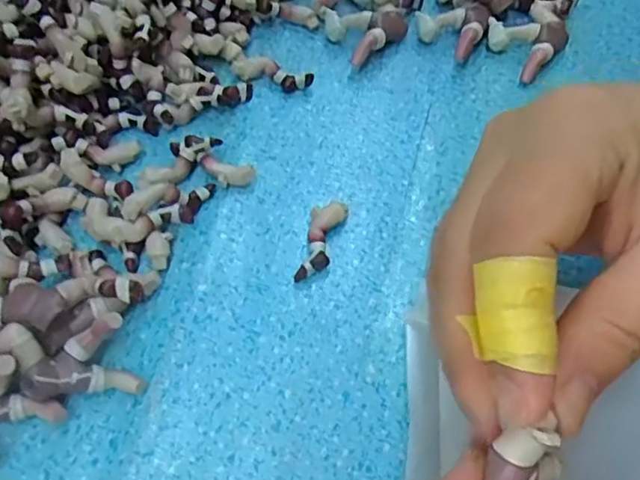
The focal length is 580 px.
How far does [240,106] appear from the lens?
26.0cm

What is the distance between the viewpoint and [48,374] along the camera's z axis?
0.186 meters

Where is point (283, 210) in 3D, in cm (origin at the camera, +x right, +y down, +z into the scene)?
(-1.5, -1.2, 23.6)

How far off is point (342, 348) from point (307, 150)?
8.9 centimetres

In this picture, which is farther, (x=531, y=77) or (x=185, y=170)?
(x=531, y=77)

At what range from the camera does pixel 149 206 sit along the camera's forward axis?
8.61 inches

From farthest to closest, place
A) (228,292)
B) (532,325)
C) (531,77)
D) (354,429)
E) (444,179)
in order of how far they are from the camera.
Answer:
1. (531,77)
2. (444,179)
3. (228,292)
4. (354,429)
5. (532,325)

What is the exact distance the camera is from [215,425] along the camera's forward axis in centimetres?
19.5

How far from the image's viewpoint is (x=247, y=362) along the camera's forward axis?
206mm

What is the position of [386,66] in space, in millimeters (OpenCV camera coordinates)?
(32, -82, 275)

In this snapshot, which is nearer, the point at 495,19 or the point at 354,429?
the point at 354,429

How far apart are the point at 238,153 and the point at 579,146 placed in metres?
0.153

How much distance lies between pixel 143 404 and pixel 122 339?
26mm

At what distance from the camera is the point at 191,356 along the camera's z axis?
8.08 inches

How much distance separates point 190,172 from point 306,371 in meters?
0.094

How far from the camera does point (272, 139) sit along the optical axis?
0.253m

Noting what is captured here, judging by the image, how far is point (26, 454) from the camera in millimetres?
188

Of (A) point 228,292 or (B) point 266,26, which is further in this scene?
(B) point 266,26

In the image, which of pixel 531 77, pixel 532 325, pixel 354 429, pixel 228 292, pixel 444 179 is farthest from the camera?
pixel 531 77

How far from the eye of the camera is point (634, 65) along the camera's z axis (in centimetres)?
28.1

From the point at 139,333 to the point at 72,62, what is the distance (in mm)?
110

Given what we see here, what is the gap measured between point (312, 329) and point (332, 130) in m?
0.093

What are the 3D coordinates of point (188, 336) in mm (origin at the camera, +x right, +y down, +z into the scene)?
(-47, 34, 208)
